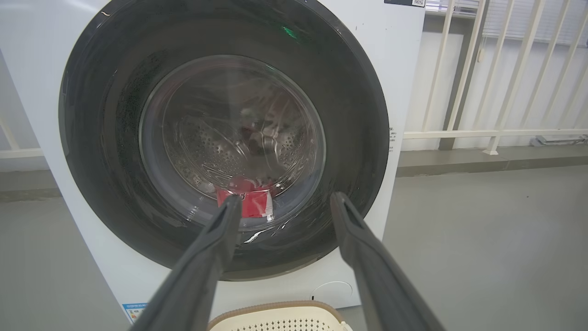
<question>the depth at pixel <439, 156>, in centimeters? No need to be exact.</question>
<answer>152 centimeters</answer>
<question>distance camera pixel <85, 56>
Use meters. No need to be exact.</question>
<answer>0.26 meters</answer>
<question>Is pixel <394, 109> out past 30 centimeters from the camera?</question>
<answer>yes</answer>
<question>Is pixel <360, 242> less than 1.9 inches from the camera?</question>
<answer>no</answer>
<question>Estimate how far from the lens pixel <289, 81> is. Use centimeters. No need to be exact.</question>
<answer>34 centimeters</answer>
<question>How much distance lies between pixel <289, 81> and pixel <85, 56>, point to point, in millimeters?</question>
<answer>256 millimeters</answer>
